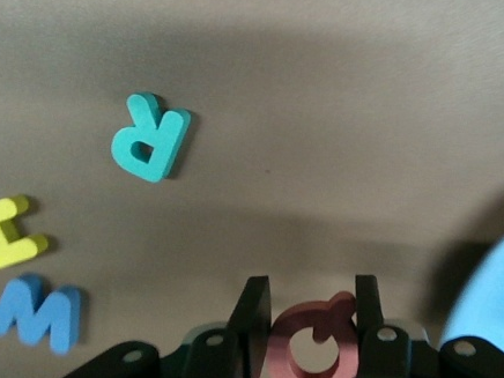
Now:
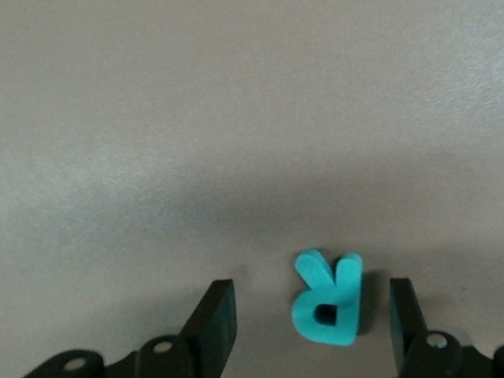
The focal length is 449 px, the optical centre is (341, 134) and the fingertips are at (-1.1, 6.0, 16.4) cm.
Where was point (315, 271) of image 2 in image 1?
[143, 112]
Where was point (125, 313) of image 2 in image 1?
out of view
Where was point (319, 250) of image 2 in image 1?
[155, 95]
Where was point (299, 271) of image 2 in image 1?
[130, 107]
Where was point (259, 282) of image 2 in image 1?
[93, 105]
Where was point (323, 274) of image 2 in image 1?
[149, 117]
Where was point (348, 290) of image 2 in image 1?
[167, 138]
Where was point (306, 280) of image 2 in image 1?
[134, 117]
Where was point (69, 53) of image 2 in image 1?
out of view
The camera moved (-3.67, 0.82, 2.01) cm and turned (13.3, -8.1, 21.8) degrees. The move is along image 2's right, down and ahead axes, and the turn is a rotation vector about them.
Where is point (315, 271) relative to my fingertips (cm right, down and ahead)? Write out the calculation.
In image 1: (143, 112)
Lens distortion: small
With the camera's turn undone = (143, 112) rotated by (-13.3, 8.1, -21.8) degrees = (234, 276)
Shift in x = 234 - 315 = -81 px
Pixels from centre = 234 - 341 = -107 px
Depth = (focal length * move right - pixels from centre * move ahead) / shift = (449 * (-3.67) - (-107) * 2.01) / (-81) = (-1647.83 - (-215.07)) / (-81) = -1432.76 / (-81) = 17.7 cm
Right of the camera = (x - centre x) * depth / focal length = (315 - 341) * 17.7 / 449 = -1.0 cm
Down from the camera = (y - centre y) * depth / focal length = (271 - 134) * 17.7 / 449 = 5.4 cm
From the fingertips = (right, down, depth) - fingertips = (-1.0, 5.4, 17.7) - (-1.1, 6.0, 16.4) = (0.1, -0.6, 1.3) cm
Is that point where the fingertips would close? maybe
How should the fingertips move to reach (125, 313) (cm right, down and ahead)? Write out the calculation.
In image 1: out of view, so can't triangulate
Depth: about 19.1 cm
Right of the camera = (x - centre x) * depth / focal length = (125 - 341) * 19.1 / 449 = -9.2 cm
Down from the camera = (y - centre y) * depth / focal length = (313 - 134) * 19.1 / 449 = 7.6 cm
From the fingertips = (right, down, depth) - fingertips = (-9.2, 7.6, 19.1) - (-1.1, 6.0, 16.4) = (-8.1, 1.6, 2.7) cm
Is that point where the fingertips would close? no
